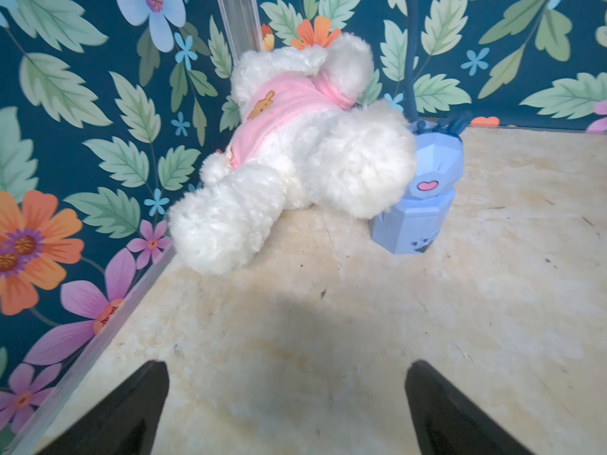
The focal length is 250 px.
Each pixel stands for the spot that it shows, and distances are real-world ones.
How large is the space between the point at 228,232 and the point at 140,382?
0.376 feet

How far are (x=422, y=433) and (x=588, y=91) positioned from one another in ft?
1.367

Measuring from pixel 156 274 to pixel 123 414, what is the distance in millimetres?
231

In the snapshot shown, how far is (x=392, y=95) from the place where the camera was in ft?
1.196

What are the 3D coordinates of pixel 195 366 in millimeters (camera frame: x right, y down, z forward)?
(-85, 103, 196)

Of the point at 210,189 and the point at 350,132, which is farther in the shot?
the point at 210,189

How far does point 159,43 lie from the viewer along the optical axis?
289 mm

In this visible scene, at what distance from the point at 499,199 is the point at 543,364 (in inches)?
5.92

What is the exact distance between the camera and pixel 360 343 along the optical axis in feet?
0.638

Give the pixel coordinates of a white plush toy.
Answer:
[293, 157]

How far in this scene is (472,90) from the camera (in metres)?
0.337

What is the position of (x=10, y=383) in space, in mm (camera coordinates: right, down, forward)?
(-251, 125, 204)

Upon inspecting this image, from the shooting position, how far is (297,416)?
0.556ft

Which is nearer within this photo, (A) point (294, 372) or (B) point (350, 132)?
(B) point (350, 132)

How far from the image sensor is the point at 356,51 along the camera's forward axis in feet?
0.734

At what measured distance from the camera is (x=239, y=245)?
18.6cm

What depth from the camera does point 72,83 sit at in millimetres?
220

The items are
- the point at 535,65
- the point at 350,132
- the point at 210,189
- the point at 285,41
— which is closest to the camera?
the point at 350,132
